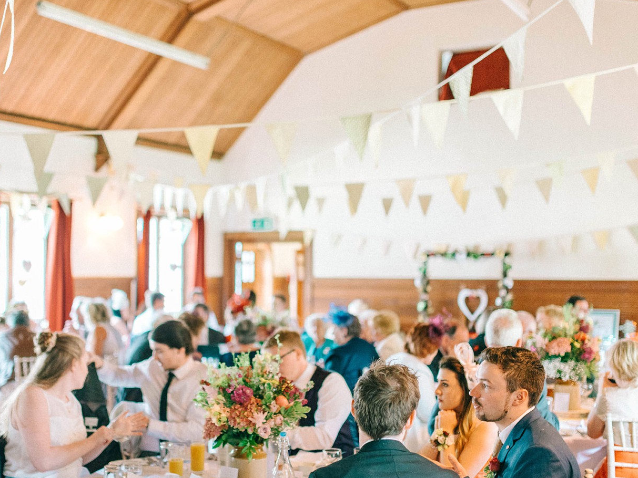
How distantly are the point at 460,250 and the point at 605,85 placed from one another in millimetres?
2834

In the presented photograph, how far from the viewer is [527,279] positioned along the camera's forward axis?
1038 cm

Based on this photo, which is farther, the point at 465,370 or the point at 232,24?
the point at 232,24

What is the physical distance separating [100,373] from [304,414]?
6.69 ft

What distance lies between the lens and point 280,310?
30.7 ft

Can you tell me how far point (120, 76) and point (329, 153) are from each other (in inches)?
126

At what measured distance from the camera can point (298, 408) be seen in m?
2.75

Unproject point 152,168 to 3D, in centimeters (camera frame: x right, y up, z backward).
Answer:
(-255, 108, -1128)

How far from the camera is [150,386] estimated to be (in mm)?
3880

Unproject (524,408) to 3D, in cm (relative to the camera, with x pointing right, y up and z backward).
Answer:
(68, -56, -250)

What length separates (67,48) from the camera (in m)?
8.82

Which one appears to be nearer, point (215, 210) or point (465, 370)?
point (465, 370)

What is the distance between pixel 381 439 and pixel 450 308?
8.98 meters

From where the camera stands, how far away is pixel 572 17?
997cm

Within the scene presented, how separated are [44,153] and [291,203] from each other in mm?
6672

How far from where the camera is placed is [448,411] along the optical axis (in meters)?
3.11

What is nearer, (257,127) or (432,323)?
(432,323)

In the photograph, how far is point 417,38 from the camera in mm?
11034

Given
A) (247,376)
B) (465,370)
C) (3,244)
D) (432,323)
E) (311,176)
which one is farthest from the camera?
(311,176)

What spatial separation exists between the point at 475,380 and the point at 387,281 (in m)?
8.08

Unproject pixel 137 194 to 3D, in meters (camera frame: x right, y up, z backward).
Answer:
(-2.64, 0.65, -10.68)

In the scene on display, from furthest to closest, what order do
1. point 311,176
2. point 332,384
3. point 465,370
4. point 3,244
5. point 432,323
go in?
1. point 311,176
2. point 3,244
3. point 432,323
4. point 332,384
5. point 465,370

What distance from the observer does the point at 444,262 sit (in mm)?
10909
